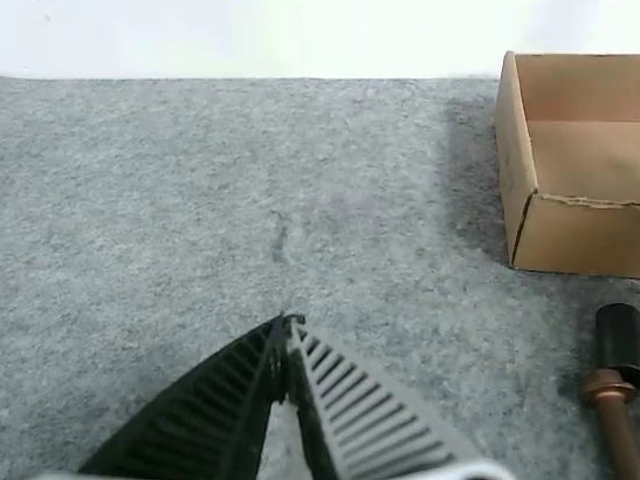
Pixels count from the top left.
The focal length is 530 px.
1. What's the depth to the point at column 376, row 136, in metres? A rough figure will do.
0.38 m
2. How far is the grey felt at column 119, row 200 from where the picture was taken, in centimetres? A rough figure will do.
34 cm
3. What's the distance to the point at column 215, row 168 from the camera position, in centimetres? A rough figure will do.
36 cm
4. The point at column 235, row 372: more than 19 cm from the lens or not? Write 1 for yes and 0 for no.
0
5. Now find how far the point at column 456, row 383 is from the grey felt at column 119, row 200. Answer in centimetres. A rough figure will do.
24 cm
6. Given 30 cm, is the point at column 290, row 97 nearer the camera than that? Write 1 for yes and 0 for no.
0
